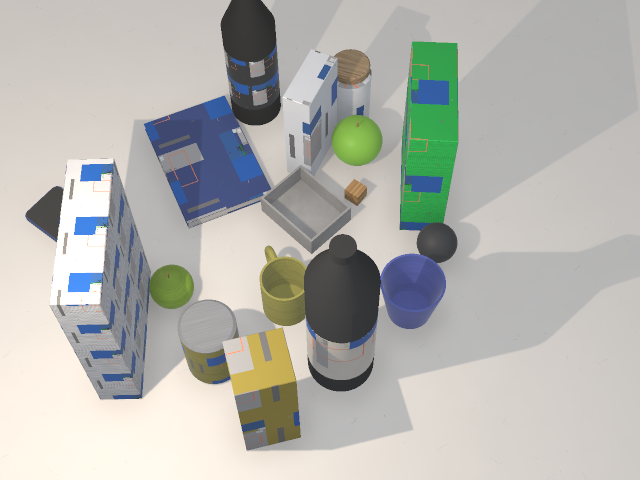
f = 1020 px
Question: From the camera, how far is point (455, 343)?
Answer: It's about 1.37 meters away.

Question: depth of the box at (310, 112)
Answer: Close to 1.37 meters.

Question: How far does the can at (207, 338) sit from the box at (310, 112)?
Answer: 0.34 meters or so.

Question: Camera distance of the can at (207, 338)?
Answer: Close to 1.26 meters.

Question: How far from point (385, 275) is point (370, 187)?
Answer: Around 0.20 meters.

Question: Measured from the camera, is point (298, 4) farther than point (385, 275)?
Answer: yes

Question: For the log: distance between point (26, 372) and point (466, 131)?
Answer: My estimate is 0.73 meters.

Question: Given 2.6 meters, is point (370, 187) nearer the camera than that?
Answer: yes

